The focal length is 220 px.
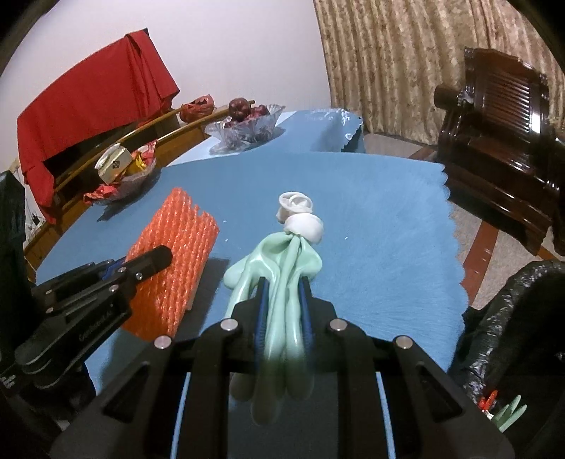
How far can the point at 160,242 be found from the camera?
0.509 ft

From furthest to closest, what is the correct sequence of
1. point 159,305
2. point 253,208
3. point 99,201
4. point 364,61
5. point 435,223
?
point 364,61 > point 99,201 > point 253,208 > point 435,223 > point 159,305

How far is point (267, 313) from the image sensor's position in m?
0.097

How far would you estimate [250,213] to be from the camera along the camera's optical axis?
1.082 feet

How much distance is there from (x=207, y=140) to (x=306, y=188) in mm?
724

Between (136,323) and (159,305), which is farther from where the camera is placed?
(159,305)

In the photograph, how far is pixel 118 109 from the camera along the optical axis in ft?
2.883

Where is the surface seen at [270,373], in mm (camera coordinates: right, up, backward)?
(-5, -60, -77)

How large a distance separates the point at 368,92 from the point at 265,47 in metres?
1.089

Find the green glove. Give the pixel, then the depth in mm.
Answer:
(283, 275), 121 mm

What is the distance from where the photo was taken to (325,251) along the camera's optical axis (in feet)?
0.791

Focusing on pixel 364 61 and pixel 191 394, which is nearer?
pixel 191 394

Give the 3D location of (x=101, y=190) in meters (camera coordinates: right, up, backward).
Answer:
(-0.583, 0.131, -0.501)

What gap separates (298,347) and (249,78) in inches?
79.20

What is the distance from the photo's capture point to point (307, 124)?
0.694 m

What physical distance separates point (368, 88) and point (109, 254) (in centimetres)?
232.2

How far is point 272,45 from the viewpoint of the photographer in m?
1.449

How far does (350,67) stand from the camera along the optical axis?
166.7 centimetres
